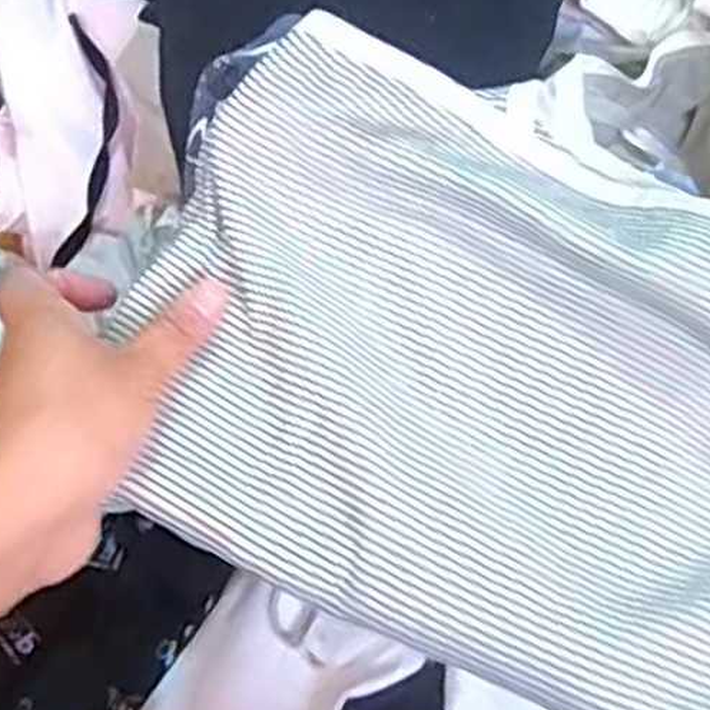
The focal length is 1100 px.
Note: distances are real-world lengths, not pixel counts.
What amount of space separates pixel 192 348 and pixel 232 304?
0.080ft

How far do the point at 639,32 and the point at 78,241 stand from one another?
34.1 cm

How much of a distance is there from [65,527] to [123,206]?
1.007 feet

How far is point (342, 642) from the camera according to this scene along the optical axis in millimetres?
501

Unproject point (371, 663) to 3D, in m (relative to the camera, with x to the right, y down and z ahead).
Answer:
(0.008, 0.134, 0.490)

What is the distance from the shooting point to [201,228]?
0.439m

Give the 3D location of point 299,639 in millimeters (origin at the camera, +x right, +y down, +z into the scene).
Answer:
(-24, 126, 500)

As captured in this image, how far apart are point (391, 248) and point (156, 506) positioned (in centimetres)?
13.0

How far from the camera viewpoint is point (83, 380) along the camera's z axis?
375 mm

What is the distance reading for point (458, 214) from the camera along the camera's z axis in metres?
0.424

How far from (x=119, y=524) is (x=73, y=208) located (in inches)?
7.72

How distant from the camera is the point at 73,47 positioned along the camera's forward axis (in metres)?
0.658

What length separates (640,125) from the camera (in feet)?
1.948

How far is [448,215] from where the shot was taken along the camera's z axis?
42.5 cm

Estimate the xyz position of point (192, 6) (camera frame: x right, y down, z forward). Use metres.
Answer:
(-0.092, -0.198, 0.617)

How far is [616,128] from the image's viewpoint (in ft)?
1.922

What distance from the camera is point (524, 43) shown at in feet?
1.932
